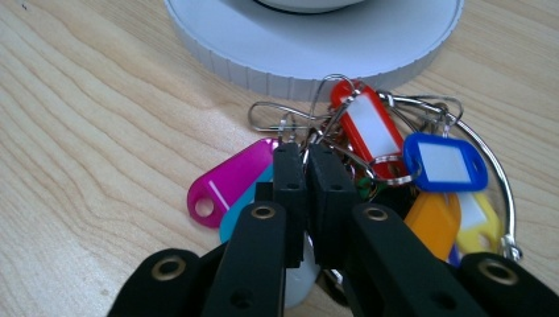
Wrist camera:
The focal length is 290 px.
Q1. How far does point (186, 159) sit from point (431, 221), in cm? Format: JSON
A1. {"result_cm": 9.7}

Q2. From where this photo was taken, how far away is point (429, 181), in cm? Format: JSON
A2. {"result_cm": 9.5}

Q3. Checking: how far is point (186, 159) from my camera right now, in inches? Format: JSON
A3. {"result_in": 4.9}

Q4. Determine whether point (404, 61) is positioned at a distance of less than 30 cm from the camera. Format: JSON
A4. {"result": true}

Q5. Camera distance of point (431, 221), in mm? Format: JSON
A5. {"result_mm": 95}

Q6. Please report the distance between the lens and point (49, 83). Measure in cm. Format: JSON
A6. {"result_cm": 13.9}

